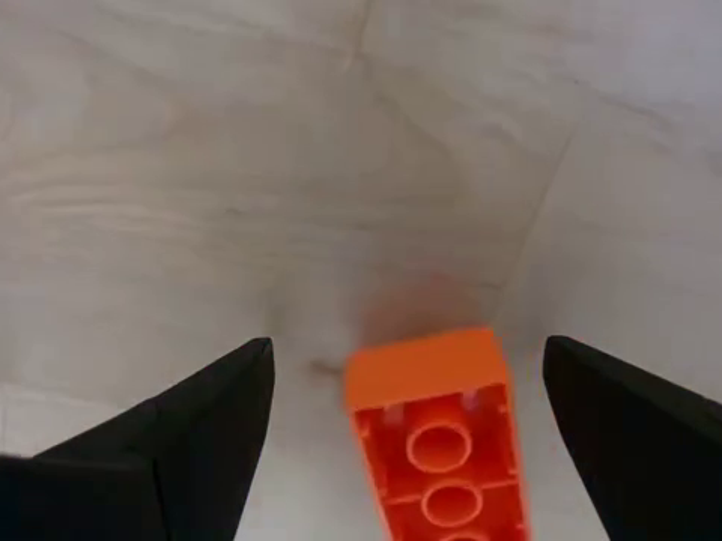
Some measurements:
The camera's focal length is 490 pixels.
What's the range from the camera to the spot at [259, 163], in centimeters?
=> 10.0
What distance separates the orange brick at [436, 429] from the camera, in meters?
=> 0.098
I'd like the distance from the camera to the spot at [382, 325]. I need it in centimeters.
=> 11.4
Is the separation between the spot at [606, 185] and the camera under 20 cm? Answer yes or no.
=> Yes.
